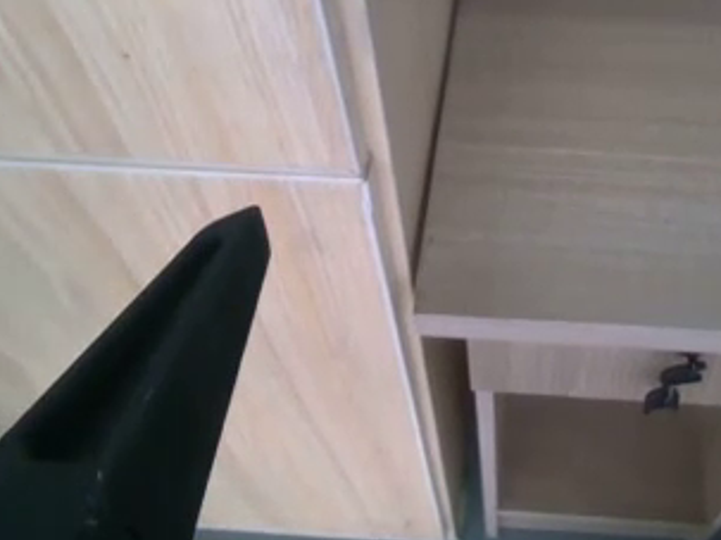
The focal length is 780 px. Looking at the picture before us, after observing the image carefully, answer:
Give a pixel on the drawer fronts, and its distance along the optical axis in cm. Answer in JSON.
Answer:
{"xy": [44, 58], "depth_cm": 35.4}

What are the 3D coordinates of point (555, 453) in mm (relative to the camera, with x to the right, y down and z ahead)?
(249, 236, 992)

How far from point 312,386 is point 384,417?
0.072 m

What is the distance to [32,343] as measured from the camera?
0.628 metres

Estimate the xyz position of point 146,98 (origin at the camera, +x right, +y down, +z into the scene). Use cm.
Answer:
(-9.1, -7.4, 36.2)

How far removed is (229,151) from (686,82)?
1.118ft

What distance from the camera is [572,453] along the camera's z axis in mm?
989

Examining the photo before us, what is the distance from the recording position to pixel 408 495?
837 mm

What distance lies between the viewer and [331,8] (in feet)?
1.001

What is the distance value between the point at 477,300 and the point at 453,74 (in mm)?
187

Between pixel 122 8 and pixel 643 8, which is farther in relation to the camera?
pixel 643 8

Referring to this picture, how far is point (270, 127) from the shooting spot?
1.191 feet

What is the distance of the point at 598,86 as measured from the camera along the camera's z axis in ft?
1.789

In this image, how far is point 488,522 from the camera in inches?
38.81

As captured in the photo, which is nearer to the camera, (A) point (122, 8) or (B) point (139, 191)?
(A) point (122, 8)

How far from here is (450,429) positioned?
774 mm

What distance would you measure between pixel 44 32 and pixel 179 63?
0.053 meters

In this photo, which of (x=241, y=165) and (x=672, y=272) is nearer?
(x=241, y=165)
